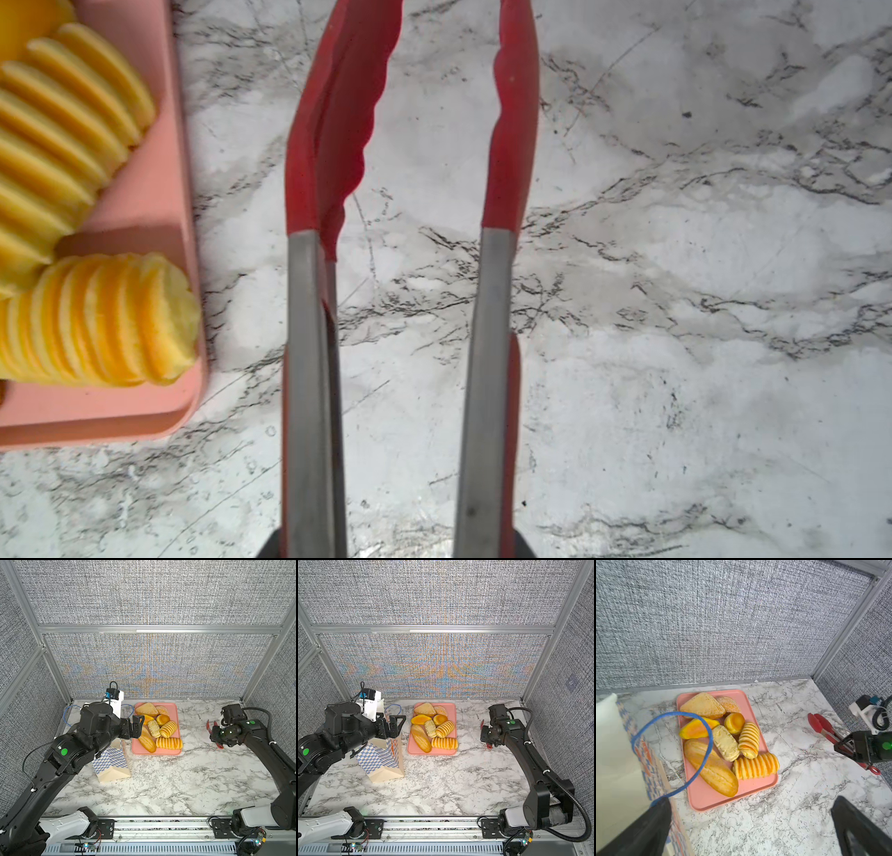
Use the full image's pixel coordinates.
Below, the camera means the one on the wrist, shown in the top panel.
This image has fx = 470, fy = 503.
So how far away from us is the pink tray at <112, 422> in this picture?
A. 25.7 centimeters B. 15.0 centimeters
A. 25.7 centimeters
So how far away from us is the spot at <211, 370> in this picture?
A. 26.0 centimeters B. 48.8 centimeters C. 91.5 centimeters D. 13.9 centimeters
A. 26.0 centimeters
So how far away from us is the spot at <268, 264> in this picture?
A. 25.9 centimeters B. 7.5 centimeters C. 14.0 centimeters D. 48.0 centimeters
A. 25.9 centimeters
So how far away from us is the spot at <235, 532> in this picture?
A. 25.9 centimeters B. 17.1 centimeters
A. 25.9 centimeters
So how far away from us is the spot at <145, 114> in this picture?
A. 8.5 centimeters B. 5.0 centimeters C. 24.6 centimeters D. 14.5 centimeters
C. 24.6 centimeters
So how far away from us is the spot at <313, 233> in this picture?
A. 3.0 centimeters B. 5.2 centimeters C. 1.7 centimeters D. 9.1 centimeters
D. 9.1 centimeters
